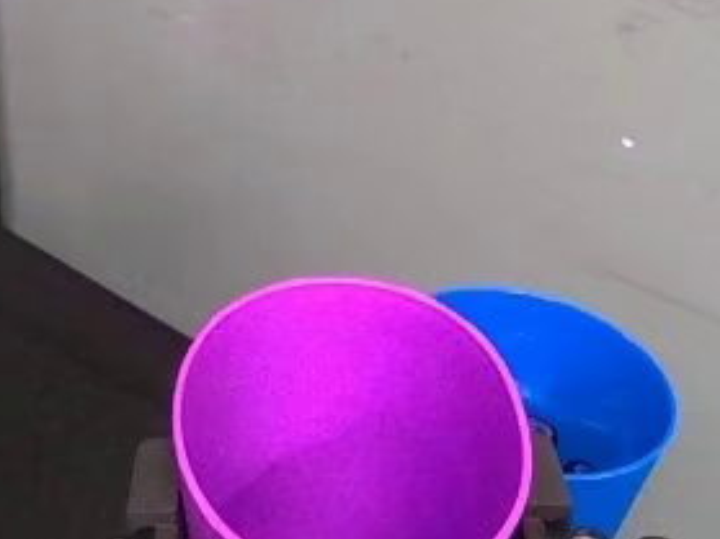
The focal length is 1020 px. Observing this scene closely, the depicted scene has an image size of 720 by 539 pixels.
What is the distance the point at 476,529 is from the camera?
0.551 feet

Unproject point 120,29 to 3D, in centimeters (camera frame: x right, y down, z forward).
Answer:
(-20.2, -20.2, 82.8)

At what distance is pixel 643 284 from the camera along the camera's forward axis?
0.65m

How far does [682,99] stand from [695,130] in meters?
0.02

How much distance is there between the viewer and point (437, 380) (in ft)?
0.55

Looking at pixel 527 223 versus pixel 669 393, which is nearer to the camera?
pixel 669 393

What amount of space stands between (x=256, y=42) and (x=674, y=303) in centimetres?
34.3

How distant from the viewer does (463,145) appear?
2.227ft

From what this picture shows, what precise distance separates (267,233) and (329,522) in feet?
2.14

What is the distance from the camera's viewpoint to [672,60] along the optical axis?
56.9cm

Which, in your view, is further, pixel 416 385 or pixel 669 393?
pixel 669 393

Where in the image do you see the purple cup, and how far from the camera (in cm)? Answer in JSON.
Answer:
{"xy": [352, 470], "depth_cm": 18.3}

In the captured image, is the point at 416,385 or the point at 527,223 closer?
the point at 416,385

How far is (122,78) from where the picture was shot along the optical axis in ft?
2.80

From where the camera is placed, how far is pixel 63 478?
1.350 ft

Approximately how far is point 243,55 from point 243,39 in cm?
1.3

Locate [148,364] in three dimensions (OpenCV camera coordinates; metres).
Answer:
(-0.098, 0.043, 0.469)

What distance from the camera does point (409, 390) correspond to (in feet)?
0.57
